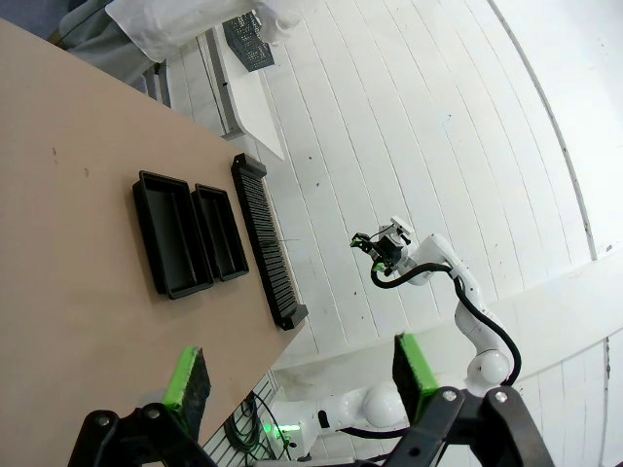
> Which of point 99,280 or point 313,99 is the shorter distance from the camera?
point 99,280
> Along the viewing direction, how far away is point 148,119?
roughly 2 ft
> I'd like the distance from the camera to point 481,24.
roughly 6 ft
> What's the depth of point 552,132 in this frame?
roughly 6 ft
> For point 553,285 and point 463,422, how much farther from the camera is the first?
roughly 5 ft
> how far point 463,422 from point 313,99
roughly 8 ft
